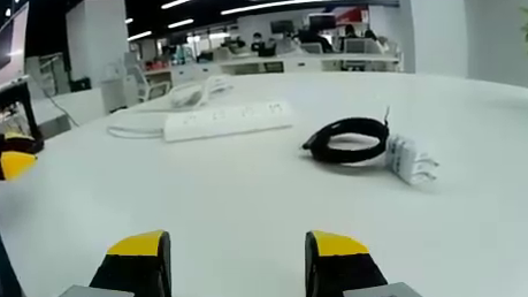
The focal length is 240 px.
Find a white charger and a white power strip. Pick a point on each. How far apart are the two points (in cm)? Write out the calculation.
White charger: at (408, 159), depth ≈ 17.7 cm
White power strip: at (227, 120), depth ≈ 37.9 cm
Offset across the image ≈ 17.4 cm
Depth offset = 37.9 − 17.7 = 20.2 cm
Distance = √(offset across the image² + depth offset²) = √(17.4² + 20.2²) = 26.7 cm
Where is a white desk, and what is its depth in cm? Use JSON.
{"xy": [251, 200], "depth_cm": 21.0}
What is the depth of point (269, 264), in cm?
13.9
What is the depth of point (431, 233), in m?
0.125
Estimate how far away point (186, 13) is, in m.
5.186
